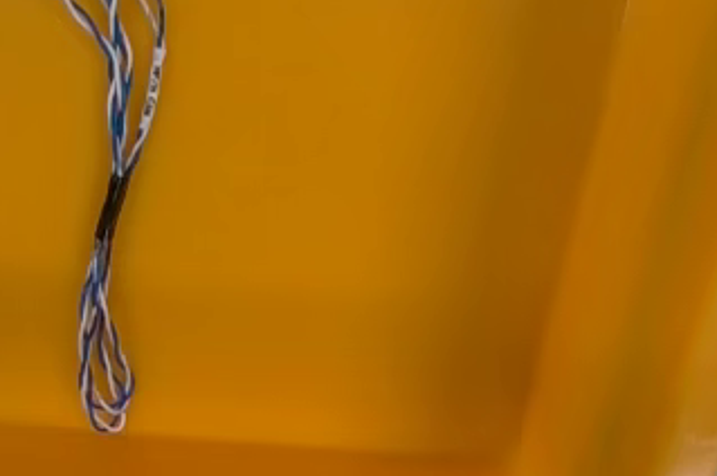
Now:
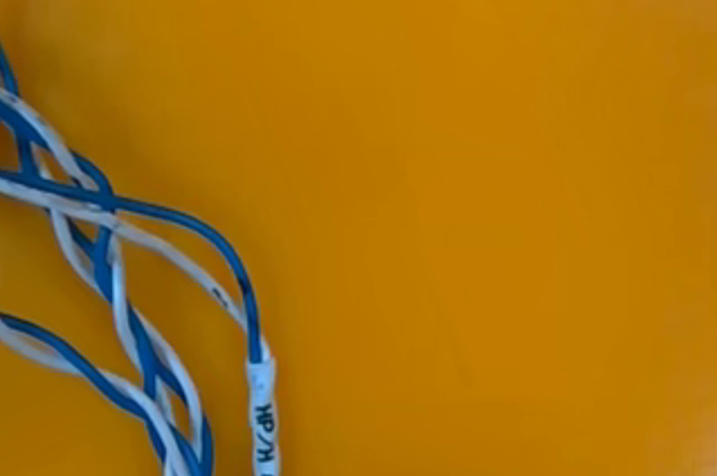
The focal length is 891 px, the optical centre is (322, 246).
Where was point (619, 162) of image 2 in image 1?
[312, 3]
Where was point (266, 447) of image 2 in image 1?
[154, 85]
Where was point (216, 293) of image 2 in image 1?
[149, 15]
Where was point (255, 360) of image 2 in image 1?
[158, 46]
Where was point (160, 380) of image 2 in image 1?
[119, 45]
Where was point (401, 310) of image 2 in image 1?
[220, 42]
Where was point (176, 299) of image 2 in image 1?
[133, 15]
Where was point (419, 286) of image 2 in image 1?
[229, 33]
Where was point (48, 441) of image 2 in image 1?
[64, 63]
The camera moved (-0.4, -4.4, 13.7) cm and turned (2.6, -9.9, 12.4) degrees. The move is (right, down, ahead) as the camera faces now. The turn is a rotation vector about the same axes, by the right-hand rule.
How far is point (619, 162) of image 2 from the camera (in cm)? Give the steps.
Same point in image 1: (312, 3)
Lens distortion: small
Corrected for the turn = (312, 3) rotated by (-2.6, 9.9, -12.4) degrees = (417, 35)
Disparity in x = 417 - 619 = -202 px
Pixels from centre = 417 - 322 = 95 px
Depth = (focal length × move right - pixels from centre × move ahead) / disparity = (891 × (-0.4) - 95 × 13.7) / (-202) = (-356.4 - 1301.5) / (-202) = -1657.9 / (-202) = 8.2 cm
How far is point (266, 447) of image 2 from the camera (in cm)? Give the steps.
Same point in image 1: (154, 85)
Lens distortion: small
Corrected for the turn = (154, 85) rotated by (-2.6, 9.9, -12.4) degrees = (284, 151)
Disparity in y = 151 - 447 = -296 px
Pixels from centre = 151 - 246 = -95 px
Depth = (focal length × move down - pixels from centre × move ahead) / disparity = (891 × (-4.4) - (-95) × 13.7) / (-296) = (-3920.4 - (-1301.5)) / (-296) = -2618.9 / (-296) = 8.8 cm
